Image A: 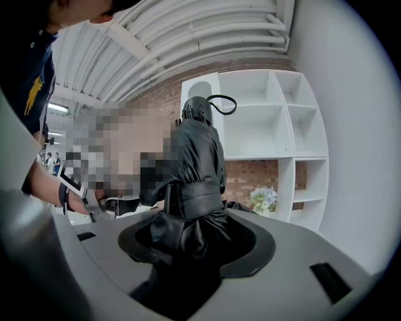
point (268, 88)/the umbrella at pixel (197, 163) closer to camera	The umbrella at pixel (197, 163).
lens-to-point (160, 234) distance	6 cm.
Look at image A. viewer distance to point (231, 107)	53 cm.
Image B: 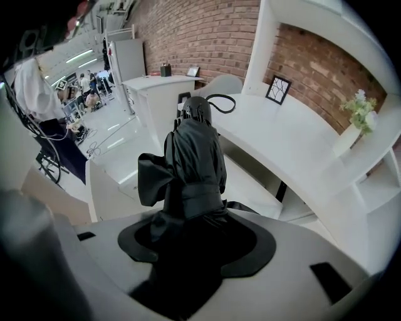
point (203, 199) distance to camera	8 cm.
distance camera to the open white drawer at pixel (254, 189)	24 cm.
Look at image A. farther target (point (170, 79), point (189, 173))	Point (170, 79).
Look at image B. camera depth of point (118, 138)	122 cm.
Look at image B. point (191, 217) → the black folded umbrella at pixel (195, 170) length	4 cm.
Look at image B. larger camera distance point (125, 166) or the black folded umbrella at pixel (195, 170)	Point (125, 166).
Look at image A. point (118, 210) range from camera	16 cm.
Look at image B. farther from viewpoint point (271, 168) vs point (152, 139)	Point (152, 139).
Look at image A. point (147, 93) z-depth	124 cm.
